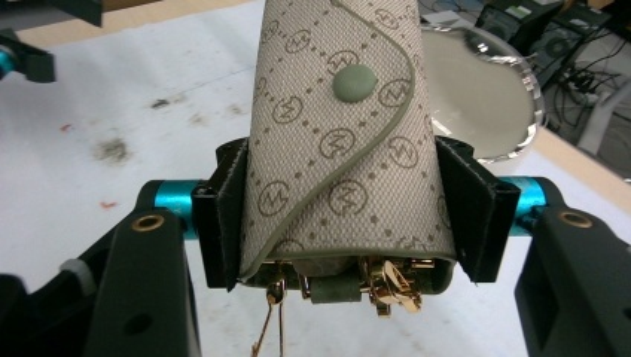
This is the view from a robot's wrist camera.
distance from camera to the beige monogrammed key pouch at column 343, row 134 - 9.0cm.
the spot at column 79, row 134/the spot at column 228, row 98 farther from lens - The spot at column 228, row 98.
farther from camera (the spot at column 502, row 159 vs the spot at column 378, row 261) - The spot at column 502, row 159.
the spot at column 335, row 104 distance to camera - 9.4cm.
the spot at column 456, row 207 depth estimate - 9.0cm.
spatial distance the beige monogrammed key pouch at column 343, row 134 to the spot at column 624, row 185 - 41.2cm.
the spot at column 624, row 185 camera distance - 34.3cm.
